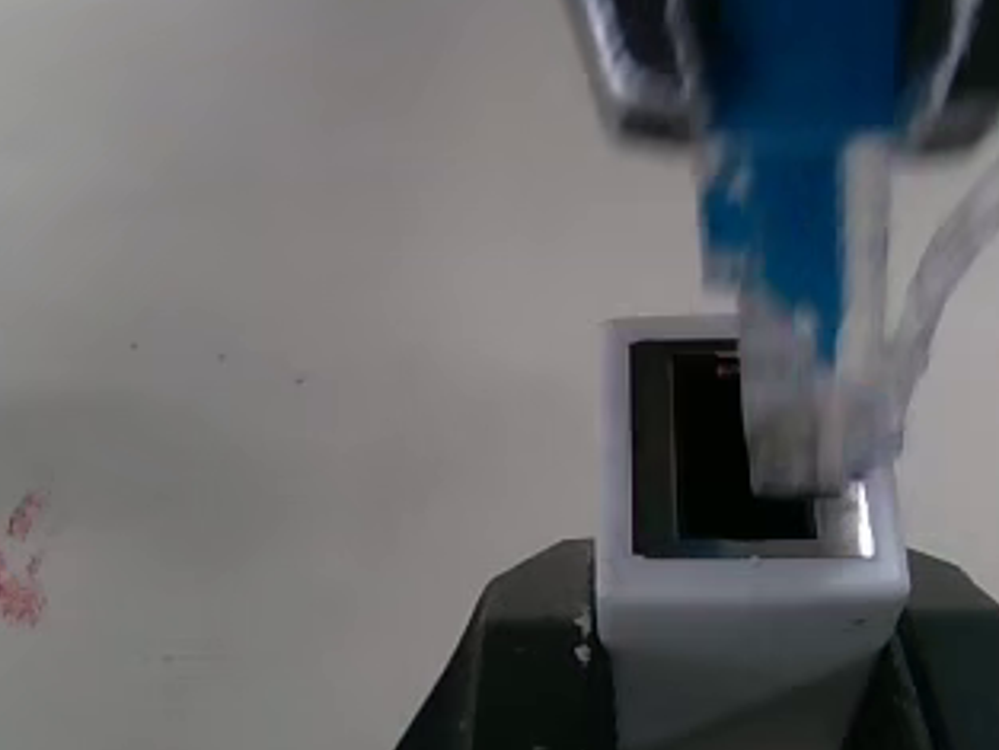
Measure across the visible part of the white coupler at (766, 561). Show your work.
Actual size: about 1.8 cm
Edges: (598, 561), (904, 561)
Apparent size = 904 - 598 = 306 px
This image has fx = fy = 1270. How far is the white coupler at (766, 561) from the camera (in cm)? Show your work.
Depth = focal length * actual size / apparent size = 1270 * 1.8 / 306 = 7.5 cm
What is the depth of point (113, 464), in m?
0.12
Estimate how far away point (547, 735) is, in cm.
6.9
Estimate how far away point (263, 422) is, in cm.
11.9
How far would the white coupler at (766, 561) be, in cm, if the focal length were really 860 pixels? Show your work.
Depth = focal length * actual size / apparent size = 860 * 1.8 / 306 = 5.1 cm
